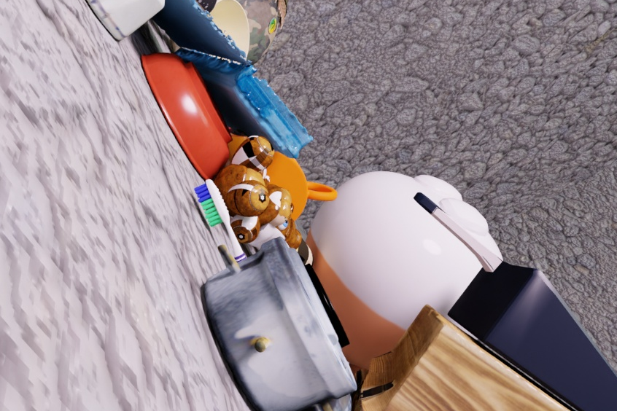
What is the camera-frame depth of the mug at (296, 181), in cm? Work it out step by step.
Opposite edges: (274, 152), (336, 198)
Actual size across the view: about 7.7 cm
Apparent size = sqrt((336 - 274)^2 + (198 - 152)^2) = 77 px
Focal length: about 670 px
Depth = focal length * actual size / apparent size = 670 * 7.7 / 77 = 67.0 cm
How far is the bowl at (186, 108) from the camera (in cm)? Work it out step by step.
Opposite edges: (151, 53), (214, 177)
Actual size across the view: about 11.9 cm
Apparent size = sqrt((214 - 151)^2 + (177 - 53)^2) = 139 px
Depth = focal length * actual size / apparent size = 670 * 11.9 / 139 = 57.4 cm
